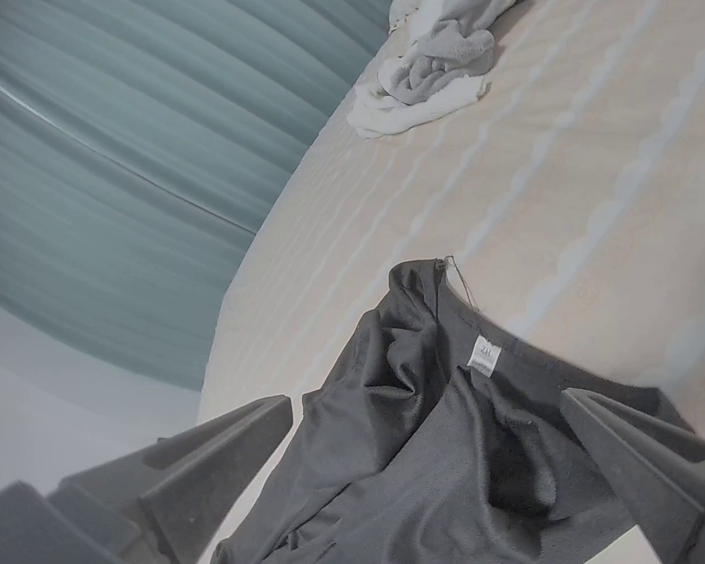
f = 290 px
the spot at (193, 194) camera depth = 1.561 m.
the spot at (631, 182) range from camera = 0.109 m.
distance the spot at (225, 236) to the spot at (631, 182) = 1.882 m.
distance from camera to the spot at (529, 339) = 0.142 m.
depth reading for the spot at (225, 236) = 1.736 m.
